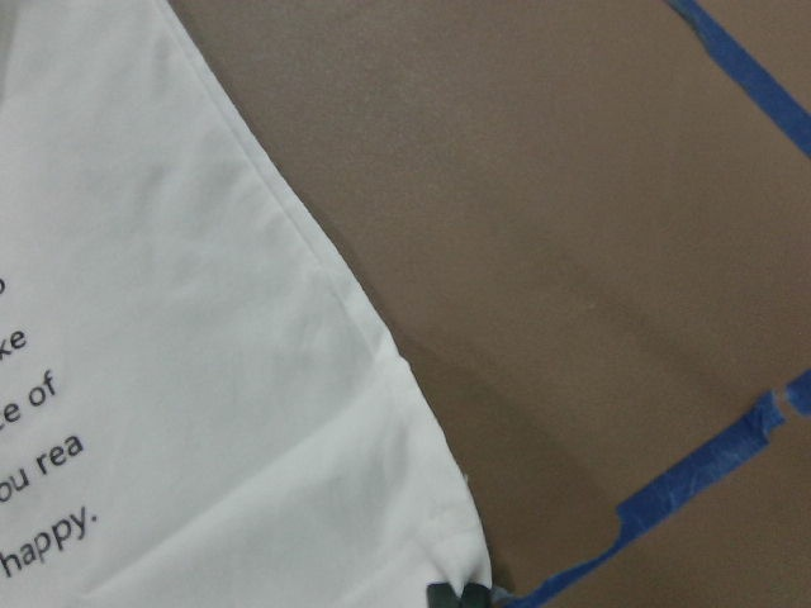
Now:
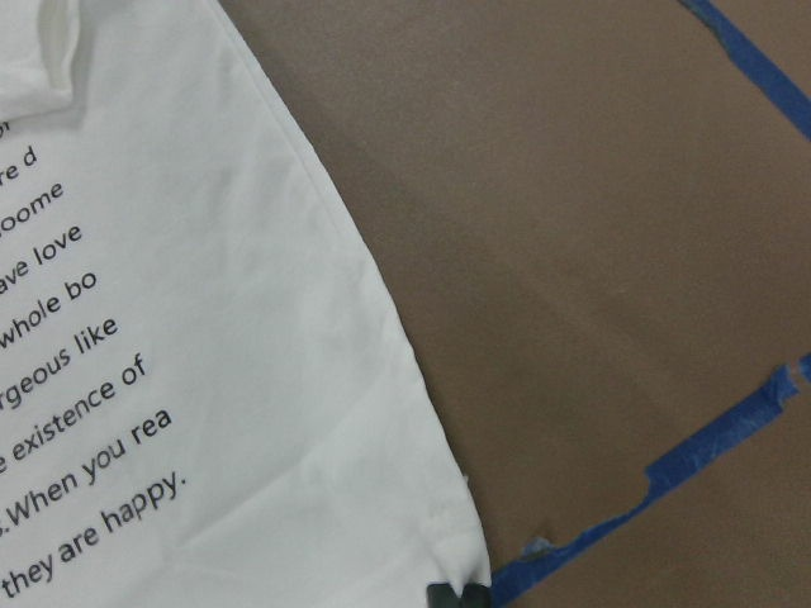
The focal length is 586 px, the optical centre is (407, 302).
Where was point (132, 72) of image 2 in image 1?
[56, 57]
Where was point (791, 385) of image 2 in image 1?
[777, 414]
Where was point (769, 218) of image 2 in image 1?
[752, 228]
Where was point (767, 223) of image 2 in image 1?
[749, 233]
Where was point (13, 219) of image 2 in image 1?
out of view
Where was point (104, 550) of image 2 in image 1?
[2, 597]
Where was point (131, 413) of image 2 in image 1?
[37, 439]
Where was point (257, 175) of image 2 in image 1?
[190, 172]
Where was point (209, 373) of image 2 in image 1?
[128, 393]
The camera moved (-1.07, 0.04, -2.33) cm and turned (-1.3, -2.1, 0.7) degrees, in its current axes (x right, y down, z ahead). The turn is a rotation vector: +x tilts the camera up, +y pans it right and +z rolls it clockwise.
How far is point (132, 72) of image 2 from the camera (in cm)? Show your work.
Match in image 1: (56, 57)
Lens distortion: small
With the camera's turn undone = (56, 57) rotated by (1.3, 2.1, -0.7) degrees = (78, 51)
Disparity in x = 78 - 132 = -54 px
Pixels from centre = 78 - 407 = -329 px
Depth = (focal length * move right - pixels from centre * move ahead) / disparity = (586 * (-1.07) - (-329) * (-2.33)) / (-54) = (-627.02 - 766.57) / (-54) = -1393.59 / (-54) = 25.8 cm
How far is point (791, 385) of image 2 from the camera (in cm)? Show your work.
Match in image 1: (777, 414)
Lens distortion: small
With the camera's turn undone = (777, 414) rotated by (1.3, 2.1, -0.7) degrees = (807, 398)
Disparity in x = 807 - 791 = 16 px
Pixels from centre = 807 - 407 = 400 px
Depth = (focal length * move right - pixels from centre * move ahead) / disparity = (586 * (-1.07) - 400 * (-2.33)) / 16 = (-627.02 - (-932)) / 16 = 304.98 / 16 = 19.1 cm
